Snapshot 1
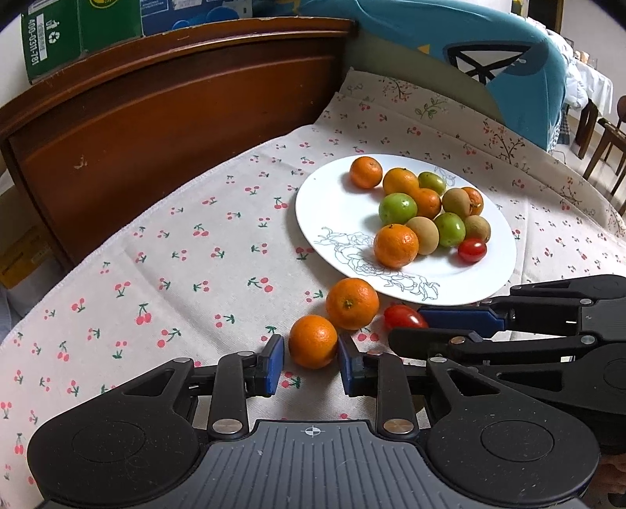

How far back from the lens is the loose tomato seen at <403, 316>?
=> about 16.4 cm
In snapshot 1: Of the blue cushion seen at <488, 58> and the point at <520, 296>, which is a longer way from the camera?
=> the blue cushion seen at <488, 58>
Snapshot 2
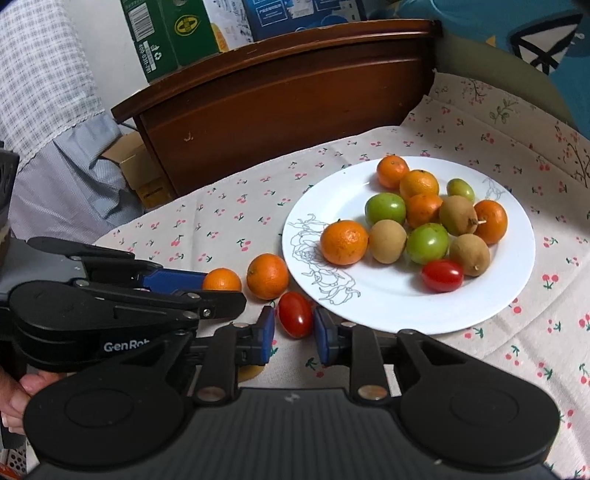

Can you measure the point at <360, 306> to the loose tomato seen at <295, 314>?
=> about 3.8 cm
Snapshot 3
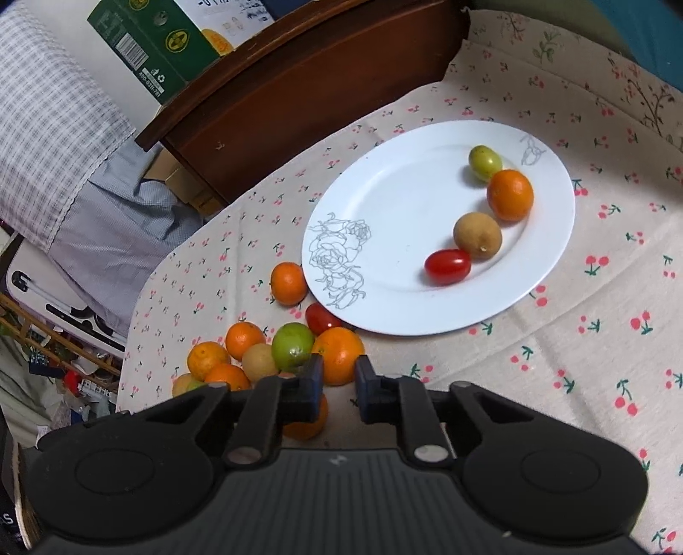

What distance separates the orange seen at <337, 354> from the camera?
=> about 15.9 cm
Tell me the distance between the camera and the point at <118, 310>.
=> about 60.5 cm
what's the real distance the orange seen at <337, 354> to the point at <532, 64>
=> about 29.7 cm
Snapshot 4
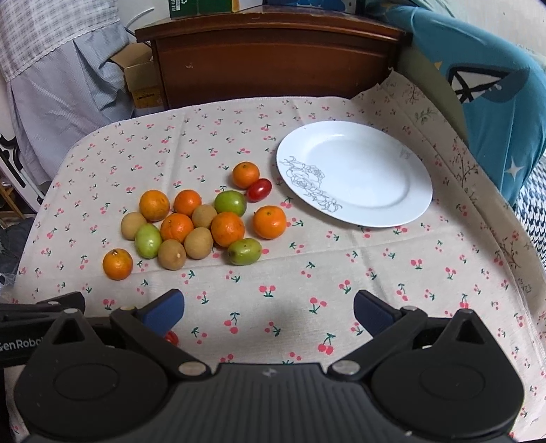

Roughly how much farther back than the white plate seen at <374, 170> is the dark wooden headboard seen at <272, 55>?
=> about 7.9 cm
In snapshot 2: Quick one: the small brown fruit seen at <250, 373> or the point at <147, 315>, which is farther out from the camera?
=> the small brown fruit seen at <250, 373>
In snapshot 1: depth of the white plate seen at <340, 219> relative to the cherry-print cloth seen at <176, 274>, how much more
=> about 4.1 cm
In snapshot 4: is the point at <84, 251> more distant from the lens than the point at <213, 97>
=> nope
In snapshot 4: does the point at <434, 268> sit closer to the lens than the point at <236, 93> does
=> yep
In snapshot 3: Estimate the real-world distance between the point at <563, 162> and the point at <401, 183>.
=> about 13.5 cm
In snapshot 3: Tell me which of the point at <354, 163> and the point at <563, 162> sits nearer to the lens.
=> the point at <563, 162>
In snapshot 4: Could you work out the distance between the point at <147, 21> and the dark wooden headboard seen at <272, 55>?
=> about 60.0 cm
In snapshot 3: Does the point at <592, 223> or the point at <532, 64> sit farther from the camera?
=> the point at <532, 64>
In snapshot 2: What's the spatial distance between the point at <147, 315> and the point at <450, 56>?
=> about 43.9 cm
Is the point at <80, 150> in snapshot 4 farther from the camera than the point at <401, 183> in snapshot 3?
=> yep
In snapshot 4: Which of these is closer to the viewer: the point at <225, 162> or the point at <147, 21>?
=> the point at <225, 162>
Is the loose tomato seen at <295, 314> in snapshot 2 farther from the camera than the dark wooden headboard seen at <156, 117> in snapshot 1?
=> nope
